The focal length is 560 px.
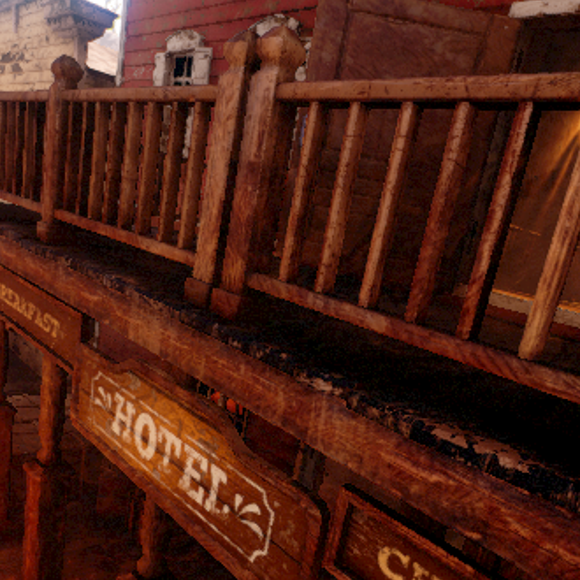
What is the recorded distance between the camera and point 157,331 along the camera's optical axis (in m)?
2.62

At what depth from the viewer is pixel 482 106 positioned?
5.62 feet

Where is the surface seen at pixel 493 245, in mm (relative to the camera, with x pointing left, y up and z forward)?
(-573, 115, 1601)

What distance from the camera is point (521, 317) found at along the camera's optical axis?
4.68m

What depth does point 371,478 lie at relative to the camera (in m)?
1.63

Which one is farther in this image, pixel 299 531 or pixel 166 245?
pixel 166 245

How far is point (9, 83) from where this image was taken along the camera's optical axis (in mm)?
14001

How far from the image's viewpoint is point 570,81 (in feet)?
4.82

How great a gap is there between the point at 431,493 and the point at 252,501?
84cm

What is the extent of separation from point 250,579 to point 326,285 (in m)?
1.17

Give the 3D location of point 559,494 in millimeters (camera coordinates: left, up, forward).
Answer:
(-621, -470, 1197)

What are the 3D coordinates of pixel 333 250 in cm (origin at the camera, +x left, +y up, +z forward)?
(-16, 13, 208)

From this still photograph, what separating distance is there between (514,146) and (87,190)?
2.82m

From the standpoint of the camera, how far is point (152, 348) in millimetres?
2640

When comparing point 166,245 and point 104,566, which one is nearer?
point 166,245

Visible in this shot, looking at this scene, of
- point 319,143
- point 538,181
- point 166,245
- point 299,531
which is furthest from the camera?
point 538,181

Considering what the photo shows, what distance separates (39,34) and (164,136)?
535cm

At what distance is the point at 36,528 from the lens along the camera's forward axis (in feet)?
17.0

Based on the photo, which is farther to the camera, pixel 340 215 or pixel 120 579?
pixel 120 579

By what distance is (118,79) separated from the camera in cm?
1025

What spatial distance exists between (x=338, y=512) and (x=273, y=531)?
34 centimetres

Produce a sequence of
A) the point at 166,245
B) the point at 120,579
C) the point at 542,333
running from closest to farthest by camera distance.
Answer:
the point at 542,333 → the point at 166,245 → the point at 120,579

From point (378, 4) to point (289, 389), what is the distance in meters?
4.10
